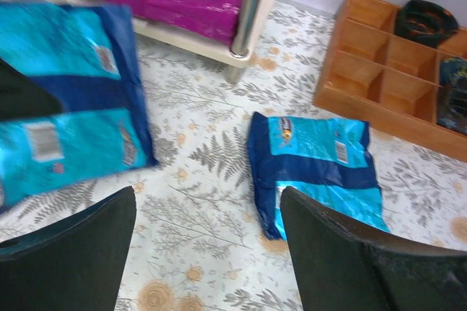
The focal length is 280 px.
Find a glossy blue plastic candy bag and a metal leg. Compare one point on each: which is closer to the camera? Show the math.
Glossy blue plastic candy bag: pixel (308, 152), depth ≈ 37.6 cm
Metal leg: pixel (233, 71), depth ≈ 44.8 cm
Compare the depths: 37.6 < 44.8
Closer: glossy blue plastic candy bag
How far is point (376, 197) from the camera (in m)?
0.36
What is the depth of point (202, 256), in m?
0.35
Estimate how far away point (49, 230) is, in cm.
8.9
